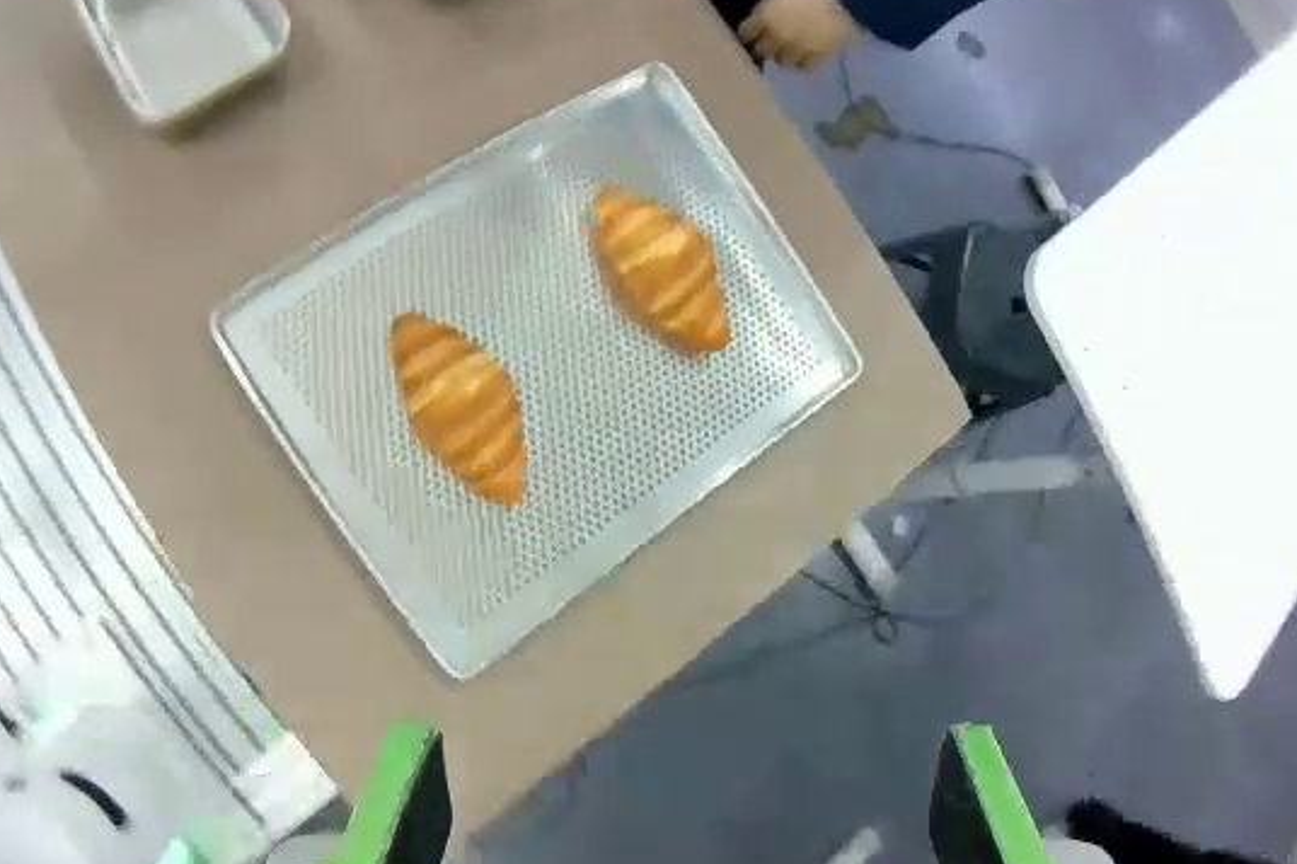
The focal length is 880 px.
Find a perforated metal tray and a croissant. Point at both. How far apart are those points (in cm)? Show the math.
Perforated metal tray: pixel (640, 429), depth: about 64.1 cm
Croissant: pixel (458, 393), depth: about 54.6 cm
Offset across the image: about 11.3 cm
Depth offset = 64.1 - 54.6 = 9.5 cm
Straight-line distance = sqrt(offset across the image^2 + depth offset^2) = sqrt(11.3^2 + 9.5^2) = 14.8 cm
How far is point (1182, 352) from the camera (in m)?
0.886
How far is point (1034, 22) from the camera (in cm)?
205.8
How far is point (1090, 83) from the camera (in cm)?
212.0
